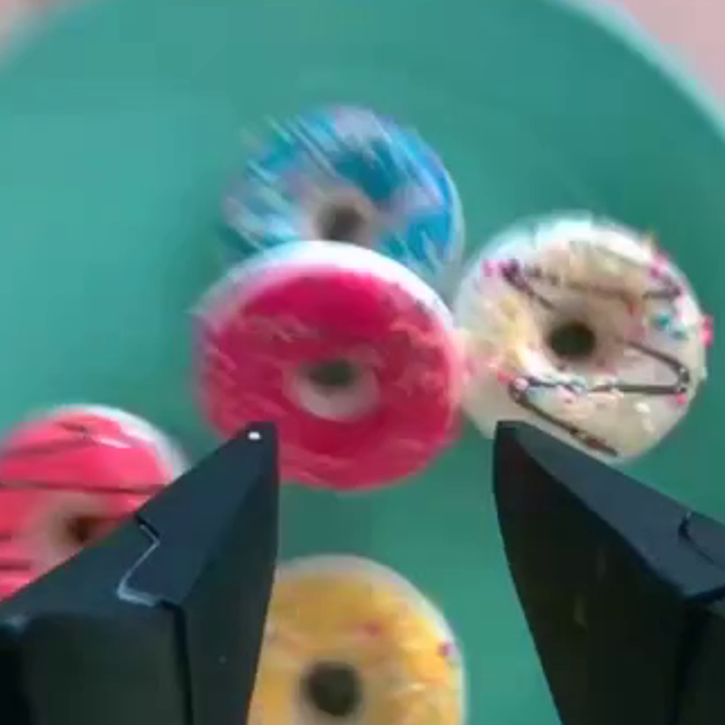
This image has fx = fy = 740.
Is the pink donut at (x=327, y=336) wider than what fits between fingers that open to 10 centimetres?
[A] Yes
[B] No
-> B
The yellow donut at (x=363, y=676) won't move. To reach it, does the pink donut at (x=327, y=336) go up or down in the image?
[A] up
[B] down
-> B
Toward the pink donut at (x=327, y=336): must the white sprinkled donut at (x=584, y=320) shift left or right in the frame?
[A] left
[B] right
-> A
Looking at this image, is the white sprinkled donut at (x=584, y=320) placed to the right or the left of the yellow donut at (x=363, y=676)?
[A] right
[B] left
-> A
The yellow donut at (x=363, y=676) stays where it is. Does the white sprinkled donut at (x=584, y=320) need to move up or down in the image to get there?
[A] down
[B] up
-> A
